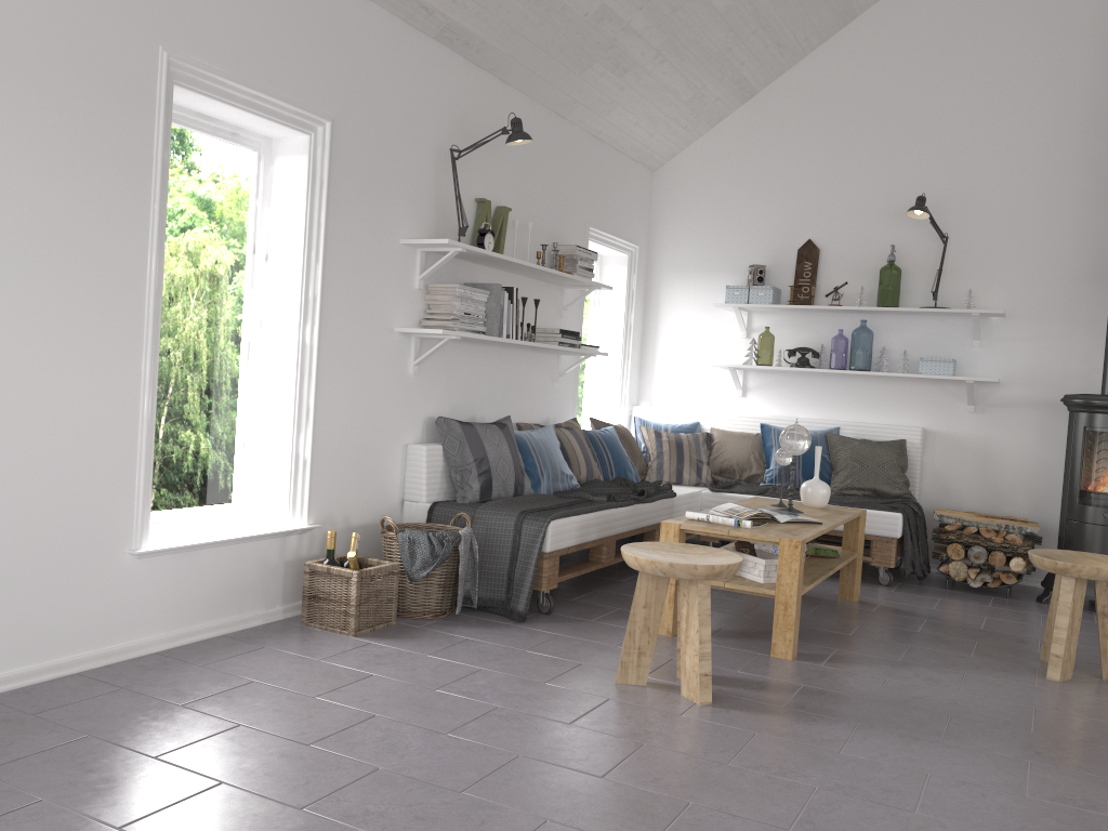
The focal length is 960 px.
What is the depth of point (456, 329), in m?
4.74
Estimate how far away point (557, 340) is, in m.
5.62
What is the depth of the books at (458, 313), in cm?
475.0
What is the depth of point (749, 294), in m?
6.56
